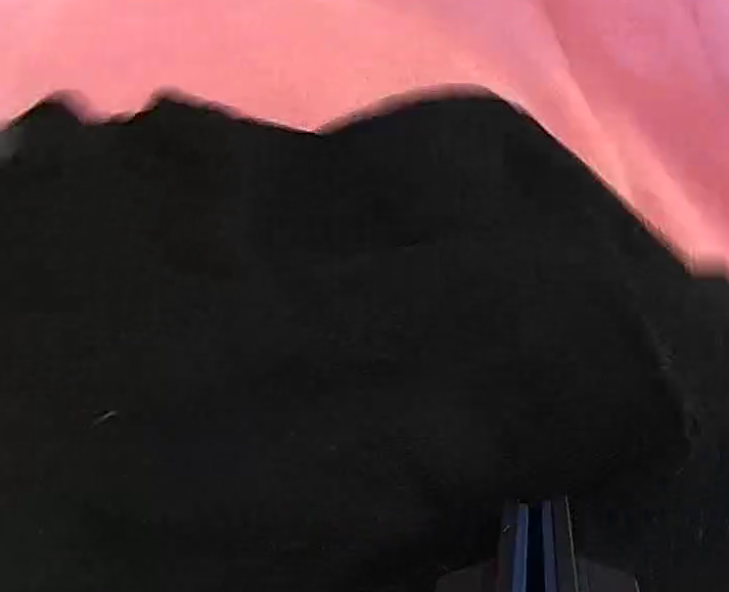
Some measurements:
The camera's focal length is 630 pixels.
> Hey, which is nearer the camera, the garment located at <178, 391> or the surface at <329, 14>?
The garment located at <178, 391> is in front.
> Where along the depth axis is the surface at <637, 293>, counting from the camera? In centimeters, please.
Somewhere near 14.9 cm.
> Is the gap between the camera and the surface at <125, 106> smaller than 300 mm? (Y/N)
Y
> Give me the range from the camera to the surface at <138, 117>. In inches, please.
Close to 7.5 in.
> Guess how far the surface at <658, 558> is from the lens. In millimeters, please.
I'd estimate 120 mm.
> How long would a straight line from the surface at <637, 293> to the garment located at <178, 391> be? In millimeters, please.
It's about 113 mm.
